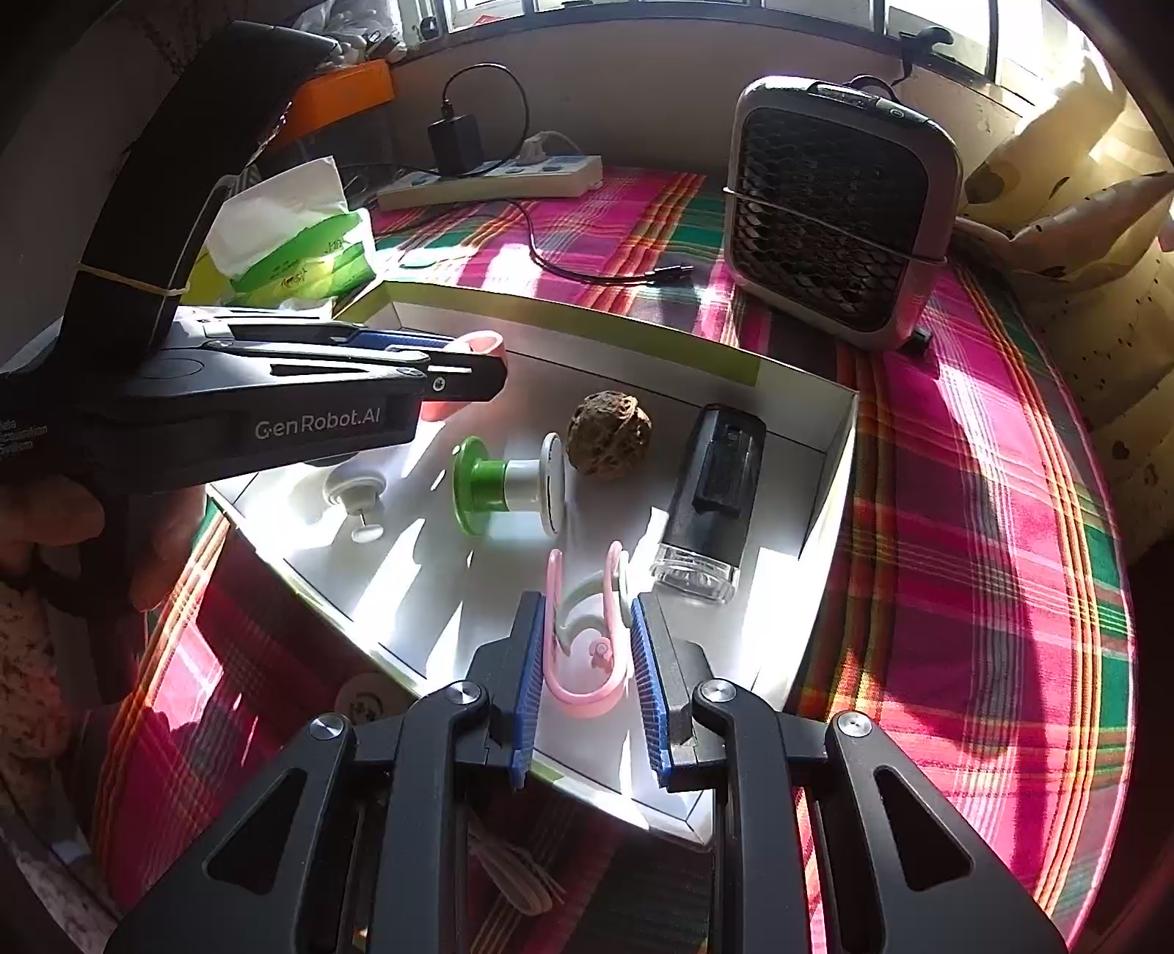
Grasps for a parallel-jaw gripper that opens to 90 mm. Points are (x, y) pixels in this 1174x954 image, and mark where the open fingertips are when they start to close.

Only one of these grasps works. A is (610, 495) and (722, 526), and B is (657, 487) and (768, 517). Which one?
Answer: B

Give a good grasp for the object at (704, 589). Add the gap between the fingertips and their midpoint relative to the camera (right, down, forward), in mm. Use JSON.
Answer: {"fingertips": [[643, 503], [775, 508]], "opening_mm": 47, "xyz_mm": [44, 5, 151]}

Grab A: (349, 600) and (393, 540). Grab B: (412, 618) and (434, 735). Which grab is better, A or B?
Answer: B

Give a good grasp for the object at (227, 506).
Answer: [[297, 626], [339, 567]]

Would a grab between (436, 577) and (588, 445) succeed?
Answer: Yes

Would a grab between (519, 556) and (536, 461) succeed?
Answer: Yes

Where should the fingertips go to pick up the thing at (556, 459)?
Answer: [[447, 506], [597, 516]]

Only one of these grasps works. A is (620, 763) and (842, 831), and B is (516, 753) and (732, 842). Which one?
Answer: B

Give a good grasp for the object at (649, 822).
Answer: [[599, 842], [647, 760]]

